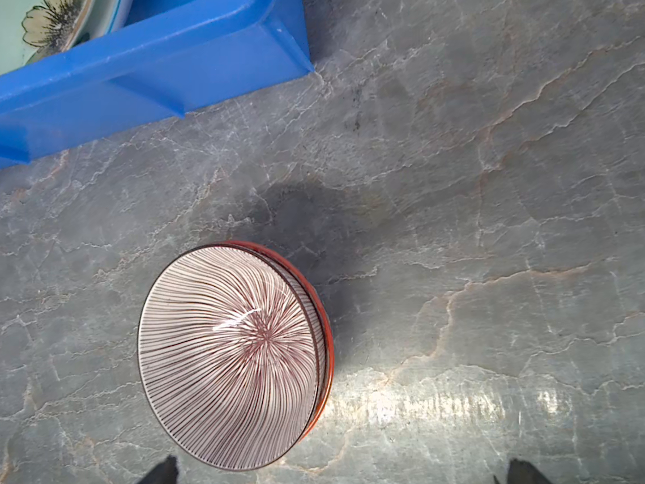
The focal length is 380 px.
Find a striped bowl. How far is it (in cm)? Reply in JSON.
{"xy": [227, 356], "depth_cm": 24.7}
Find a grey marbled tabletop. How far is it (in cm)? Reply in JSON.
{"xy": [558, 233], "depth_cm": 22.1}
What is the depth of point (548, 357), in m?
0.225
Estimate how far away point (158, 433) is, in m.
0.302
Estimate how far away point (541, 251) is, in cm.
22.4
